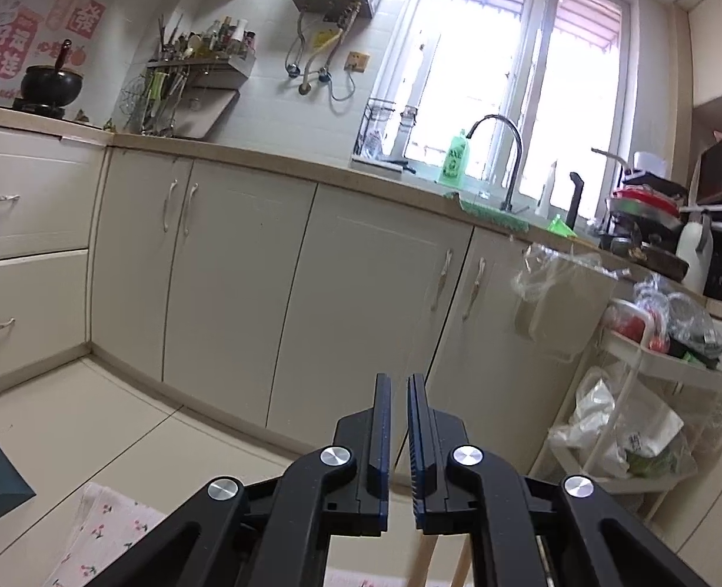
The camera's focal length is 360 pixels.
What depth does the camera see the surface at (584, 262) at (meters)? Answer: Roughly 0.663 m
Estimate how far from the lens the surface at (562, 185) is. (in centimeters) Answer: Roughly 126.2 cm
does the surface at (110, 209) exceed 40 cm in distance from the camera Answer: Yes
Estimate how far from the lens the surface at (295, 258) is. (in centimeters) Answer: Roughly 85.6 cm
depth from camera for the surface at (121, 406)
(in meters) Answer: Roughly 0.905 m
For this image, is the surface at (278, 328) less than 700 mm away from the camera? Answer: No
